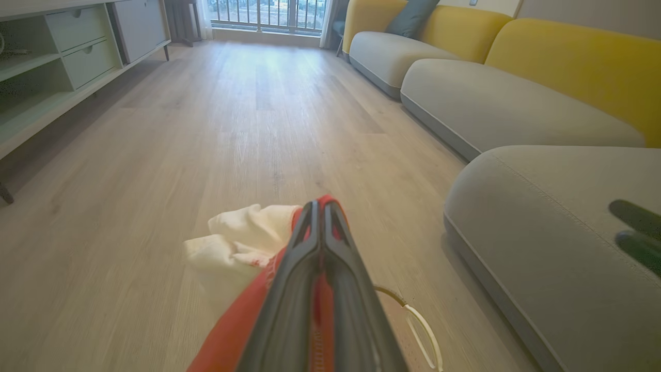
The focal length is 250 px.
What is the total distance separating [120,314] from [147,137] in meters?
0.88

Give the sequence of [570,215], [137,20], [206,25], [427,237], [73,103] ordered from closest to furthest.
1. [570,215]
2. [427,237]
3. [73,103]
4. [137,20]
5. [206,25]

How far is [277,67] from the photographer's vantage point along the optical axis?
2478 mm

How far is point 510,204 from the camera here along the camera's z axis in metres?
0.56

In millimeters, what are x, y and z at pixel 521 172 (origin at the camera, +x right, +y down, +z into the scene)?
(445, -12, 567)

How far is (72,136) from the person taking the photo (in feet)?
3.60

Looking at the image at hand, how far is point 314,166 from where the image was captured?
1124mm

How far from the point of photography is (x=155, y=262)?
662 mm

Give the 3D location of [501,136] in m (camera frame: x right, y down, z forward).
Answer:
(0.730, -0.173, 1.044)

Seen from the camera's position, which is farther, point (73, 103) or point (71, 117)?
point (71, 117)

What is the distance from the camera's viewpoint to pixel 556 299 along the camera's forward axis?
1.506ft

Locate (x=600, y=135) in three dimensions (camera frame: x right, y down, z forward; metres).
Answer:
(0.964, -0.148, 0.839)

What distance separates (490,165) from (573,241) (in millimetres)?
242

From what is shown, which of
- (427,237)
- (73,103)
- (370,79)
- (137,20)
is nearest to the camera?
(427,237)

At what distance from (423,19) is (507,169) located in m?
2.47

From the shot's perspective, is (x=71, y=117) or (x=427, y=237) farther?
(x=71, y=117)

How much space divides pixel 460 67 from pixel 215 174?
57.93 inches

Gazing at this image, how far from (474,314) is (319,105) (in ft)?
4.88

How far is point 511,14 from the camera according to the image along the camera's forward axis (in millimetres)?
2001

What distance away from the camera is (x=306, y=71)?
2.50 m

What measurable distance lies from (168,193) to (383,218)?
0.76 m

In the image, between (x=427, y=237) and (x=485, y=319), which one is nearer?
(x=485, y=319)

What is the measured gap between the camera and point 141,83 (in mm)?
1726
